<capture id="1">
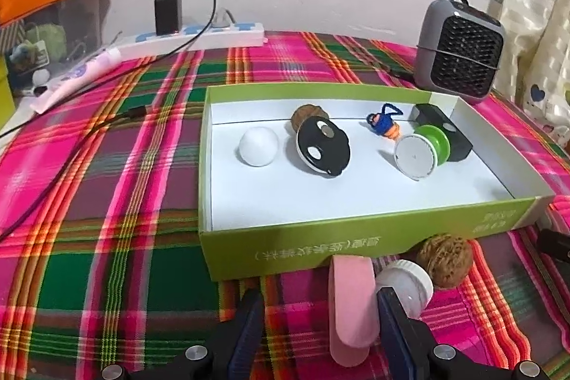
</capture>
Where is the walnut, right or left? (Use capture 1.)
Right.
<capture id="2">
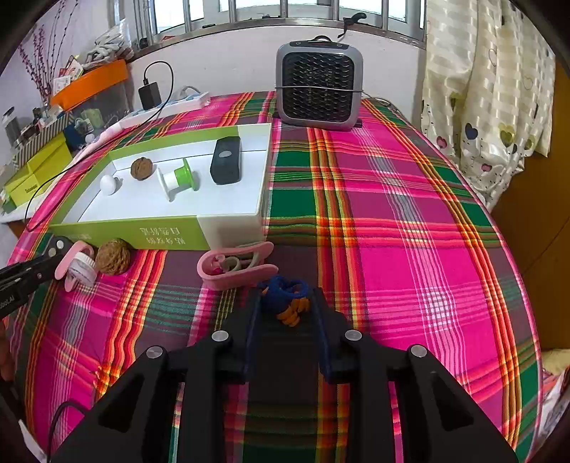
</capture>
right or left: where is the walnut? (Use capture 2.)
Left.
